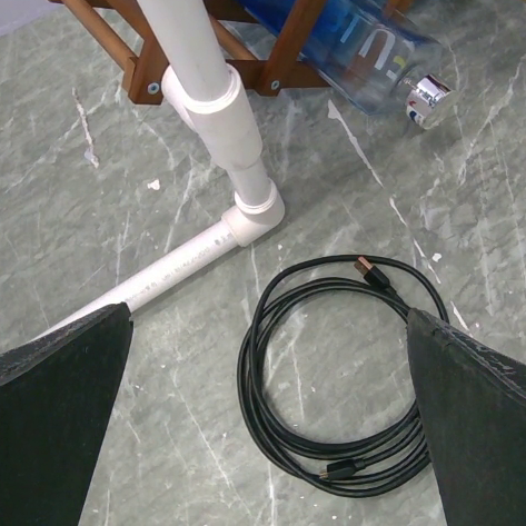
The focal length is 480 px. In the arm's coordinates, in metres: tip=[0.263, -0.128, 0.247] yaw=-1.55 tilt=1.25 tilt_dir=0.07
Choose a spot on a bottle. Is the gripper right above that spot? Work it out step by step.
Bottle: at (368, 50)
Going straight down, the gripper lands at: (324, 390)
Error right in the picture ≈ 0.044 m
Error up in the picture ≈ 0.230 m
Picture right, in the arm's axes = (cos(yaw), sin(yaw)) = (cos(-1.55), sin(-1.55)) = (0.021, -1.000)
Picture up, in the arm's axes = (-sin(yaw), cos(yaw)) = (1.000, 0.021)
Move = error right × picture right + error up × picture up = 0.044 × (0.021, -1.000) + 0.230 × (1.000, 0.021) = (0.231, -0.039) m
Target = tip + move = (0.263, -0.128) + (0.231, -0.039) = (0.494, -0.167) m
Length of the move = √(0.231² + (-0.039)²) = 0.234 m
Lined up (within 0.02 m)? 0.234 ≥ 0.02, so no
